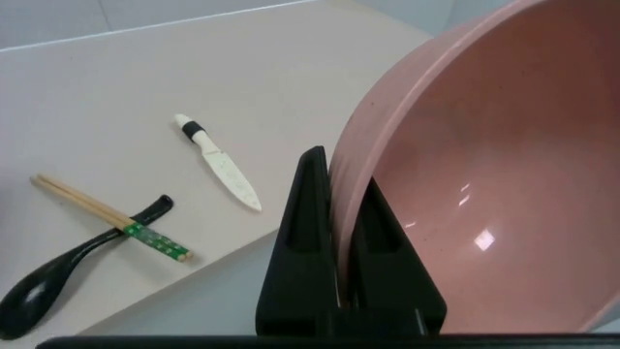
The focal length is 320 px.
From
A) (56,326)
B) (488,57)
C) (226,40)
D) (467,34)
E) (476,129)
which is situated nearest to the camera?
(467,34)

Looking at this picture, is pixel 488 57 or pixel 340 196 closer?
pixel 340 196

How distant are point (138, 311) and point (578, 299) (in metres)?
0.314

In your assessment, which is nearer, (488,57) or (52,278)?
(488,57)

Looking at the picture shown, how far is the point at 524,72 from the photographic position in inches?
4.88

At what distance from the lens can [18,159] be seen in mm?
398

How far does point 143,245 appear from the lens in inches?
12.48

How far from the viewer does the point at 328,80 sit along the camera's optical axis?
58.9 centimetres

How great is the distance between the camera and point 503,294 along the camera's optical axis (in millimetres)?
147

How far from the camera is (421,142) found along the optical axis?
14.1cm

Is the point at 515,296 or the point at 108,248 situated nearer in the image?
the point at 515,296

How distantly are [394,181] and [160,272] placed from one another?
0.252m

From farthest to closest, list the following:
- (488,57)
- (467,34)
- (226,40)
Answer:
1. (226,40)
2. (488,57)
3. (467,34)

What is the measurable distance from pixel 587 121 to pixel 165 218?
1.154ft

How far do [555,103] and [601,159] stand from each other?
0.032 metres

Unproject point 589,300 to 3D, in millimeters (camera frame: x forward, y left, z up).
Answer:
(135, -122, -53)

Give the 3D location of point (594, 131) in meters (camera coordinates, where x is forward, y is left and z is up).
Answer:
(0.131, -0.120, 0.020)

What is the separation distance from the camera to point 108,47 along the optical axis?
2.065 ft

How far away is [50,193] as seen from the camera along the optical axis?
0.360 metres

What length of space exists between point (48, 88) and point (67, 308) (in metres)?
0.425

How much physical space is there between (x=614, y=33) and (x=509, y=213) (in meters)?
0.083

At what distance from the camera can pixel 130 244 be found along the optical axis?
317 mm

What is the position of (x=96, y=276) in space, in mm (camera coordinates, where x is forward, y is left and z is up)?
(291, 196, -91)
